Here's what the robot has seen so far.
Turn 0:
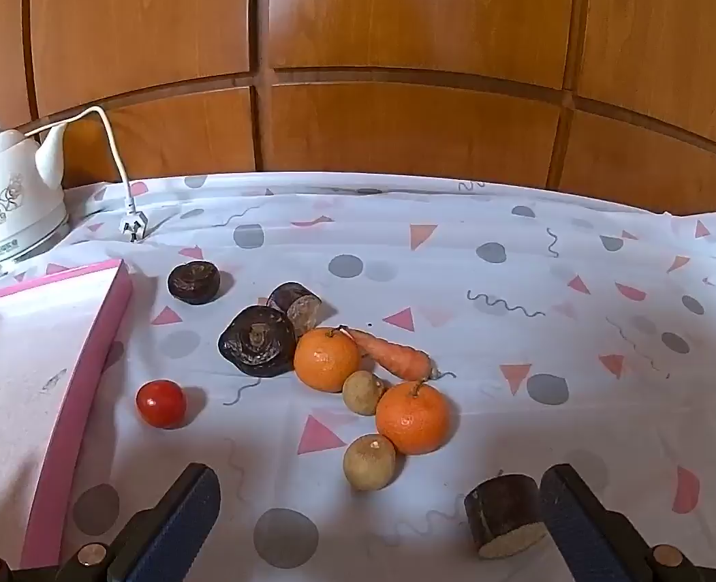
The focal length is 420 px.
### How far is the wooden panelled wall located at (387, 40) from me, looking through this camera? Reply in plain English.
The wooden panelled wall located at (387, 40) sits about 438 millimetres away.

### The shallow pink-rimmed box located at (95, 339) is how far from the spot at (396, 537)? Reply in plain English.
About 227 millimetres, straight-line.

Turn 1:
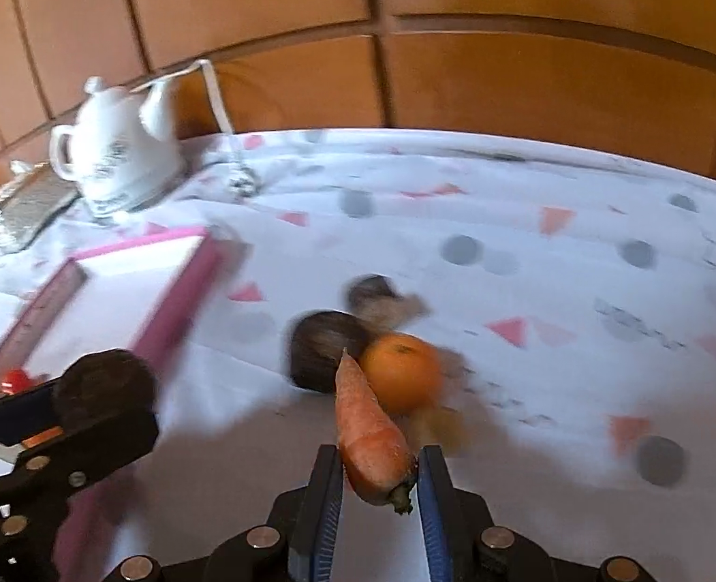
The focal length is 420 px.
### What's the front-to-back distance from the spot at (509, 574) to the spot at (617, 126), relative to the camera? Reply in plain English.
Close to 297 millimetres.

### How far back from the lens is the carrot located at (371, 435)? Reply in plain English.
Depth: 114 millimetres.

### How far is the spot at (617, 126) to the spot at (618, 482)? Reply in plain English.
~368 millimetres

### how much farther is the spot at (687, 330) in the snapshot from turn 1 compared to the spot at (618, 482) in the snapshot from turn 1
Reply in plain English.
The spot at (687, 330) in the snapshot from turn 1 is 62 millimetres farther back.

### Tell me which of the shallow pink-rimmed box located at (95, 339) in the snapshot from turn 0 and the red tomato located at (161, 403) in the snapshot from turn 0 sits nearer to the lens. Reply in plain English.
The red tomato is closest.

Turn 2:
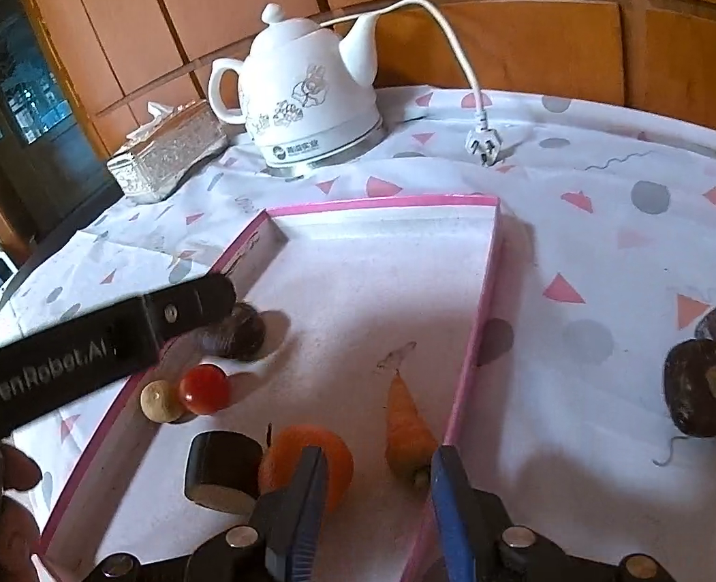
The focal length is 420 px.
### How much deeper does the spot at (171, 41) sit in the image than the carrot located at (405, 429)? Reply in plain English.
Close to 528 millimetres.

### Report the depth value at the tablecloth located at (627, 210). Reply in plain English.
The depth is 261 millimetres.

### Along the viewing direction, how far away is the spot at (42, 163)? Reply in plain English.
It's roughly 3095 millimetres from the lens.

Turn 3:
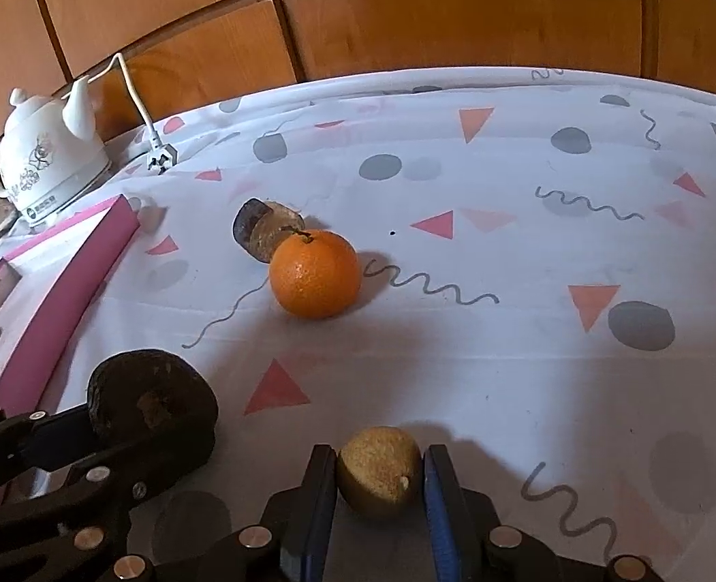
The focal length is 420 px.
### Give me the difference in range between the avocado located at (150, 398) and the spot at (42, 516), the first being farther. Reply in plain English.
The gap is 61 millimetres.

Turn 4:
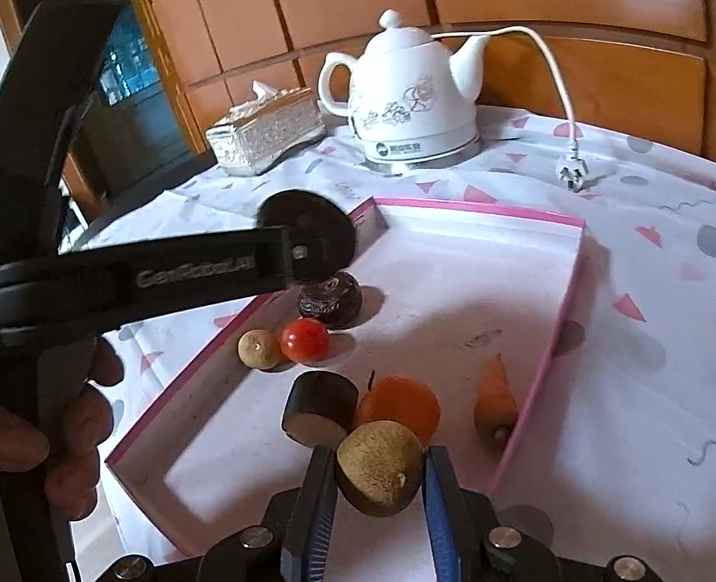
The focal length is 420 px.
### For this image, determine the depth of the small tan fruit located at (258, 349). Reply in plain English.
Looks like 252 millimetres.

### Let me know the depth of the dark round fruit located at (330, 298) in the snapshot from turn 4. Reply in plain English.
Roughly 271 millimetres from the viewpoint.

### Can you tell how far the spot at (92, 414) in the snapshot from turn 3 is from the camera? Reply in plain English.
Somewhere near 116 millimetres.

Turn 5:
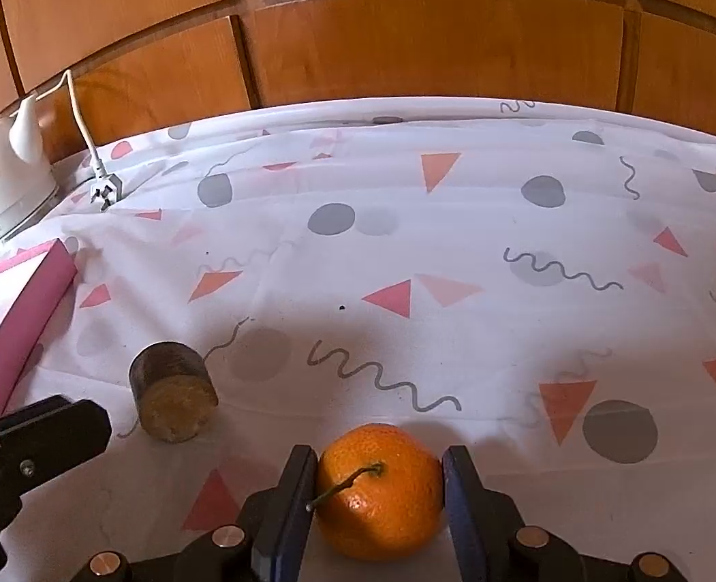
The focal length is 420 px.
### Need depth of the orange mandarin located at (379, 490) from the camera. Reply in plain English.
The depth is 101 millimetres.

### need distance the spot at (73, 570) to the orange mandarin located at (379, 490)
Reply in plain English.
I get 125 millimetres.

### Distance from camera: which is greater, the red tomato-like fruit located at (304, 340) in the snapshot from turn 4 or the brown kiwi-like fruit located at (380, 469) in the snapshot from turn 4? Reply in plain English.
the red tomato-like fruit

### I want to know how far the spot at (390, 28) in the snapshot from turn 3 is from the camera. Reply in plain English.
Around 389 millimetres.

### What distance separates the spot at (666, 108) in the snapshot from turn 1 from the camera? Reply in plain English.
Close to 317 millimetres.

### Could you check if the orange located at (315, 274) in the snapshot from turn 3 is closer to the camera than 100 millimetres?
Nope.

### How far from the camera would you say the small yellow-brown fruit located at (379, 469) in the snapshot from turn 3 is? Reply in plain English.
Approximately 104 millimetres.

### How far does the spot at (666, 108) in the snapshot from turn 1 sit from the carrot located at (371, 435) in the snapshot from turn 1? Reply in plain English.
~442 millimetres

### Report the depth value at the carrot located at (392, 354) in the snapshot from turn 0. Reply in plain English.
Depth: 253 millimetres.

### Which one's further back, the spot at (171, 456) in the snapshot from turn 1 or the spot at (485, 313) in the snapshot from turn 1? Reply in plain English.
The spot at (485, 313) in the snapshot from turn 1 is the farther one.

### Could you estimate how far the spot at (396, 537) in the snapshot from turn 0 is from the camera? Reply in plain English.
Around 169 millimetres.

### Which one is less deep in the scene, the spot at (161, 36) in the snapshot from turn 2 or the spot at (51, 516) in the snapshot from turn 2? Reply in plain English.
The spot at (51, 516) in the snapshot from turn 2 is nearer.

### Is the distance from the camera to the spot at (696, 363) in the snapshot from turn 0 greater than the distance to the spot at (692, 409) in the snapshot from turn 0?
Yep.

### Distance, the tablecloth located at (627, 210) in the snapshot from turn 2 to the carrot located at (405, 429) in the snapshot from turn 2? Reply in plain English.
approx 236 millimetres

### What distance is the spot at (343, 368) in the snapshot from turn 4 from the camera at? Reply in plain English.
The depth is 250 millimetres.

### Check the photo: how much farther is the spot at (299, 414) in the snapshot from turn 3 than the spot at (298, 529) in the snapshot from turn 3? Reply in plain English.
72 millimetres more distance.

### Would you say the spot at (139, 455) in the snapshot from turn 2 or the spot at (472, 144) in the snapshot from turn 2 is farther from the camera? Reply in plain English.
It's the spot at (472, 144) in the snapshot from turn 2.

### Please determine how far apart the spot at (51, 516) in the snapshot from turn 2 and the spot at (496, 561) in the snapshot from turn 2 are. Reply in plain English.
~230 millimetres

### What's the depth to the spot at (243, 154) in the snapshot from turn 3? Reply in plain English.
Its depth is about 345 millimetres.

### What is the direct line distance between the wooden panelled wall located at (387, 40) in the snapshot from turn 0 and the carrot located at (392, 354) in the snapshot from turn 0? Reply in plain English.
My estimate is 388 millimetres.

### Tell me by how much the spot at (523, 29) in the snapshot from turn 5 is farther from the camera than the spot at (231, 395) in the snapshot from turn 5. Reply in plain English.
Around 155 millimetres, I think.

